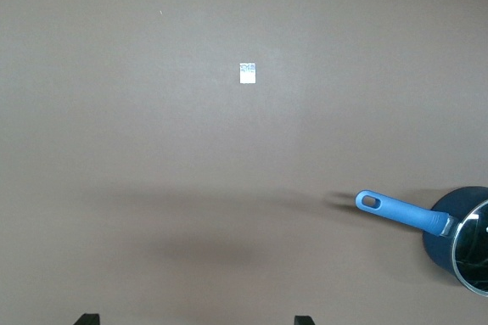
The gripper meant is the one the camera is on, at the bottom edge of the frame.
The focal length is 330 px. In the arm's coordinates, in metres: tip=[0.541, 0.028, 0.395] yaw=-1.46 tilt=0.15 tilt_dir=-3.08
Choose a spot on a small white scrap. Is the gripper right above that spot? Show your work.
Small white scrap: at (247, 70)
Going straight down, the gripper lands at: (214, 178)
Offset right in the image ≈ 0.056 m
Offset up in the image ≈ 0.171 m
Image right, in the arm's axes = (cos(yaw), sin(yaw)) = (cos(-1.46), sin(-1.46)) = (0.111, -0.994)
Image up, in the arm's axes = (-sin(yaw), cos(yaw)) = (0.994, 0.111)
Move = offset right * image right + offset up * image up = 0.056 * (0.111, -0.994) + 0.171 * (0.994, 0.111) = (0.176, -0.037) m
Target = tip + move = (0.541, 0.028) + (0.176, -0.037) = (0.717, -0.009) m
Distance to move = sqrt(0.176^2 + (-0.037)^2) = 0.180 m
Lined up (within 0.02 m)? 0.180 >= 0.02, so no
